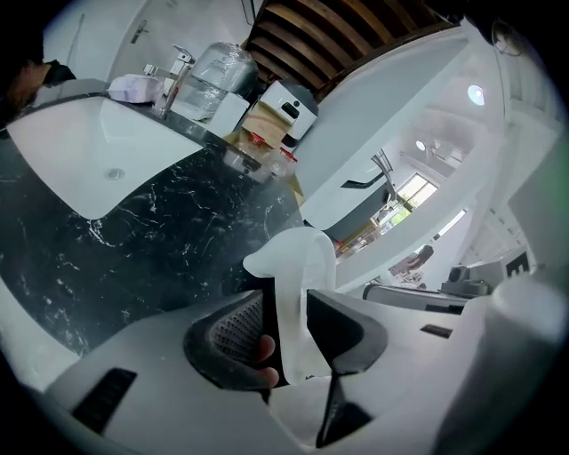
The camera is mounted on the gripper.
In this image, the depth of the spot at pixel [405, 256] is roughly 95.1cm.
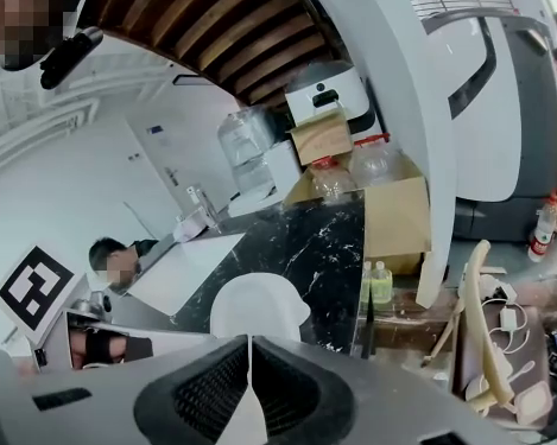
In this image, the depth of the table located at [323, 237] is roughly 31.5cm.
